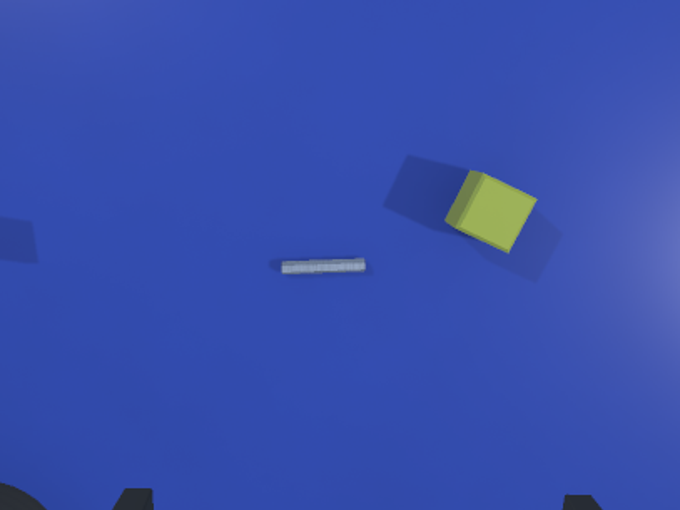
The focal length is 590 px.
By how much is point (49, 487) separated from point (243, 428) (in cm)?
9.1

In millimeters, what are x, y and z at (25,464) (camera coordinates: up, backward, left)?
(-91, -254, 137)

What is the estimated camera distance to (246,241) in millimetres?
236

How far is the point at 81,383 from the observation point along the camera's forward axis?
0.247 metres

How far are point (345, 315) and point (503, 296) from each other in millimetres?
66

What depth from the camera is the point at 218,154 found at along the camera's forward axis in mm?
229

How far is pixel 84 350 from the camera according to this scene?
244 mm

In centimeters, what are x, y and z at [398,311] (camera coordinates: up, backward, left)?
(-2.3, -24.3, -2.4)

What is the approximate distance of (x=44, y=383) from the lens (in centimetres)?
24.7

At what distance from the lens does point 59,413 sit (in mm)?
250

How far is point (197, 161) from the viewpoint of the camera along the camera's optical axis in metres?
0.230

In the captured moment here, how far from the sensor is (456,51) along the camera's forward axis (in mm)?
224

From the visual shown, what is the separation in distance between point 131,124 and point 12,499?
0.551 ft

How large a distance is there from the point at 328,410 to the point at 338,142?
0.112 meters
